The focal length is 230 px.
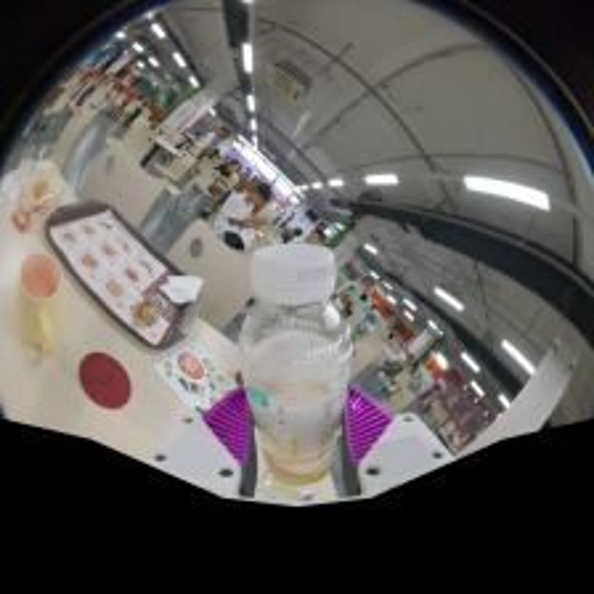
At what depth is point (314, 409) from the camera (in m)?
0.09

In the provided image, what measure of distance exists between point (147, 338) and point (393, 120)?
4126mm

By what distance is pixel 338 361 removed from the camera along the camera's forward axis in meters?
0.09

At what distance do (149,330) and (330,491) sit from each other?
0.52 m

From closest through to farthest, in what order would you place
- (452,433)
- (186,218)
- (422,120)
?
(422,120)
(186,218)
(452,433)

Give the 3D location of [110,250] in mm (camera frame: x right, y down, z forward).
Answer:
(-428, -104, 388)

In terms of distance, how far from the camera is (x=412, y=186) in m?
4.07

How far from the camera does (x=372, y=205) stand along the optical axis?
5780 millimetres

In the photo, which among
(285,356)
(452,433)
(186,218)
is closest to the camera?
(285,356)

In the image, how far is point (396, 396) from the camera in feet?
6.08

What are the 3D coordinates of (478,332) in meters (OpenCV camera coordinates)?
(5.638, 1.137, 5.468)

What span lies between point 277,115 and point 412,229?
4.94m

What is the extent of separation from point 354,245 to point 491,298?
15.266 feet

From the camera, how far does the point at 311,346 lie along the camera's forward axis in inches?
3.45

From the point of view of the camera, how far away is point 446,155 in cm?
236.3

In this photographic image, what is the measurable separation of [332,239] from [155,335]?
283.44 inches

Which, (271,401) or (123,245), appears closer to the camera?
(271,401)

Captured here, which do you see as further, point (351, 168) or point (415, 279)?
point (415, 279)

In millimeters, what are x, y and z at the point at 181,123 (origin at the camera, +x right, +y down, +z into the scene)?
(-3264, -4878, 4459)

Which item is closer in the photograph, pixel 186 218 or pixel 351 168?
pixel 186 218

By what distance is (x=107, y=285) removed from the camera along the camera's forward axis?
331 mm

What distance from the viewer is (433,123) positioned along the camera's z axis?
2007mm

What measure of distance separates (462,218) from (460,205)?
248mm
